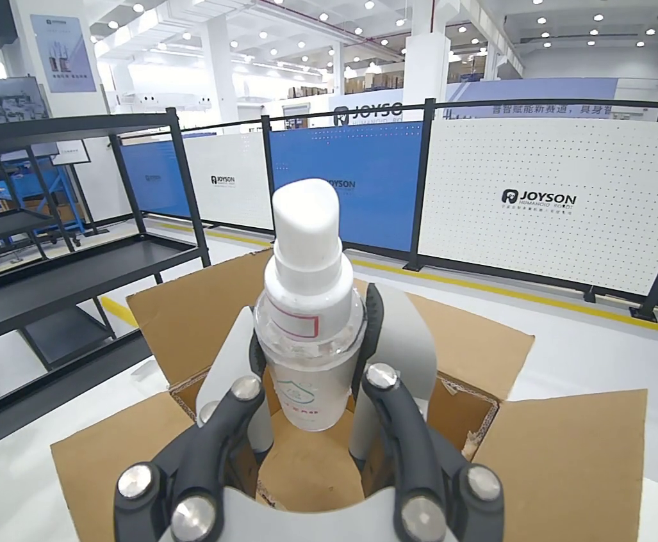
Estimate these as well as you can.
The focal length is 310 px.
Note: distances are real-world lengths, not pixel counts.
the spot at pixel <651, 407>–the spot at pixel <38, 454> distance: 196 centimeters.
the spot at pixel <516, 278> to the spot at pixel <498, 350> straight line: 212 centimeters.
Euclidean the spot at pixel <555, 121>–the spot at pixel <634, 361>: 136 centimeters.
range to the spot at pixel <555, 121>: 180 centimeters.
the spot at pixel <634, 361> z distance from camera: 144 centimeters.
